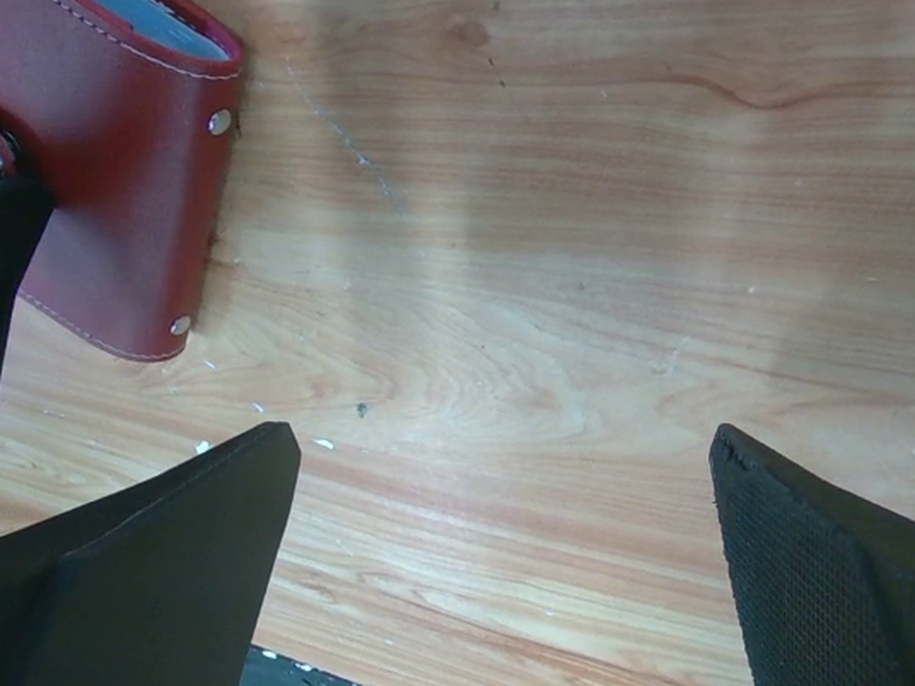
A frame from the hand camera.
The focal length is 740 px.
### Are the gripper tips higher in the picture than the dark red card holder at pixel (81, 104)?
No.

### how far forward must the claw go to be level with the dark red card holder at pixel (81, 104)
Estimated 7.3 centimeters.

